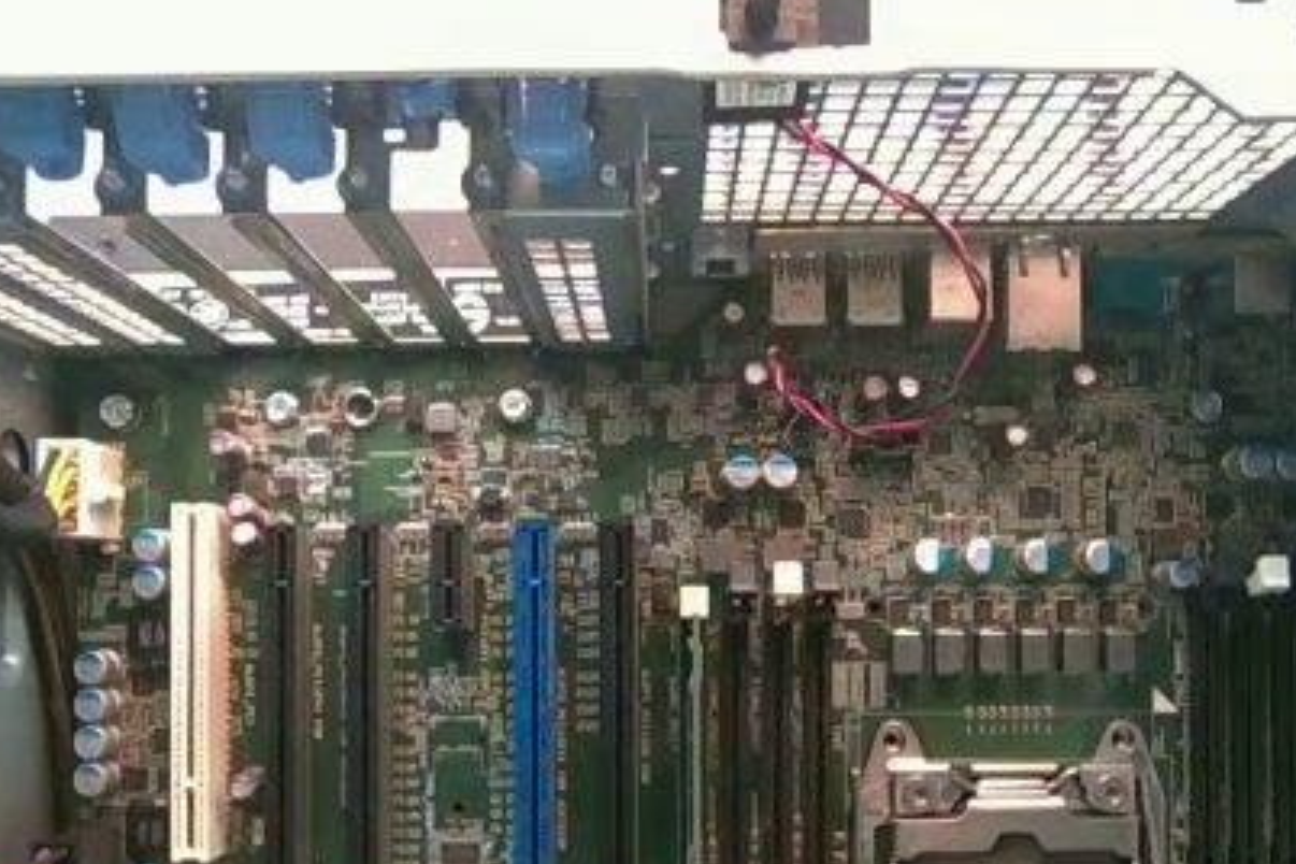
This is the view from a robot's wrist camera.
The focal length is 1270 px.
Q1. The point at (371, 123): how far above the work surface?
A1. Approximately 0.115 metres

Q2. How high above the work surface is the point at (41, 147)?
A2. Approximately 0.122 metres

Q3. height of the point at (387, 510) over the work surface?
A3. Approximately 0.000 metres

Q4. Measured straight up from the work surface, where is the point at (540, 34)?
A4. Approximately 0.155 metres

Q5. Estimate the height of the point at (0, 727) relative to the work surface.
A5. Approximately 0.017 metres

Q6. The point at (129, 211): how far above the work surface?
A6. Approximately 0.109 metres

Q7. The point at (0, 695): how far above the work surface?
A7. Approximately 0.016 metres

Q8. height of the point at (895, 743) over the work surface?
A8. Approximately 0.000 metres

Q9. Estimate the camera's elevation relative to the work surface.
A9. Approximately 0.314 metres

